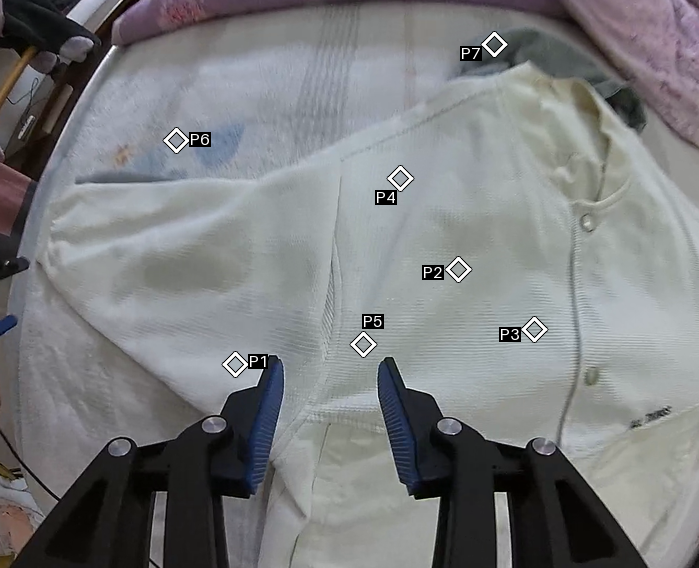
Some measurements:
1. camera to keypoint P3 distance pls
That's 24.2 centimetres.
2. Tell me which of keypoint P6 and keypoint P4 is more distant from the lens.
Farther: keypoint P6
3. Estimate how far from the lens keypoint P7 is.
The depth is 27.1 centimetres.
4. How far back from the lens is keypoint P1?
27.0 centimetres or so.
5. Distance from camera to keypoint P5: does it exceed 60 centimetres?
No.
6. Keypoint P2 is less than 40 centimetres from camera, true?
Yes.
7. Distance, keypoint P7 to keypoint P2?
Looks like 28.1 centimetres.
